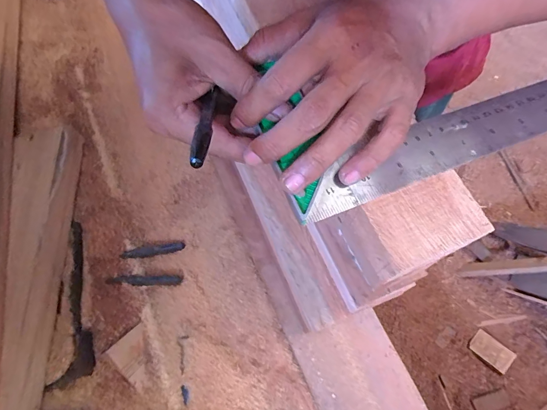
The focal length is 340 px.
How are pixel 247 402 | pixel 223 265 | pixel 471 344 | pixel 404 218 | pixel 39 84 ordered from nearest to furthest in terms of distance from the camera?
pixel 404 218, pixel 247 402, pixel 223 265, pixel 39 84, pixel 471 344

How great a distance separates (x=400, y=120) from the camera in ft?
0.65

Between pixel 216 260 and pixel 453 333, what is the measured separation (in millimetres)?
1000

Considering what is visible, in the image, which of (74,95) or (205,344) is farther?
(74,95)

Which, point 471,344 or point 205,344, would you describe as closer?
point 205,344

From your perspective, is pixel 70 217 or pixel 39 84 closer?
pixel 70 217

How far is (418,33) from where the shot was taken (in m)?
0.22

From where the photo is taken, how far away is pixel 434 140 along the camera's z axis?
0.23 metres

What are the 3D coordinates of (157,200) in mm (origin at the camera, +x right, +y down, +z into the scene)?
(-208, -9, 614)

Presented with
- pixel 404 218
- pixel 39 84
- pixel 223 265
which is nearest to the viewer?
pixel 404 218

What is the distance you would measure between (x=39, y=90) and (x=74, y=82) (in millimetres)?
65

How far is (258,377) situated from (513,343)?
1.12 metres

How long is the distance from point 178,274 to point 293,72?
0.42 metres

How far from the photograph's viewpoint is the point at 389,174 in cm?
21.4

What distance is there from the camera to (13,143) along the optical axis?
1.866 ft

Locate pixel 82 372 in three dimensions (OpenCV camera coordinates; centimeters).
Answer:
(-25.6, 22.5, 46.4)

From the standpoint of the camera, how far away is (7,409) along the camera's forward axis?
1.351ft

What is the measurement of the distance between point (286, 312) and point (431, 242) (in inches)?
12.28

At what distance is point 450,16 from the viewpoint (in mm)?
230

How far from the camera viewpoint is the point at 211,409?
1.514 ft

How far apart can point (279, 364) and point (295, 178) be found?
349mm

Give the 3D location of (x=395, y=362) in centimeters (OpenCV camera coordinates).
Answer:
(16.0, 20.7, 44.7)

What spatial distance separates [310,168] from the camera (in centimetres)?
18.9
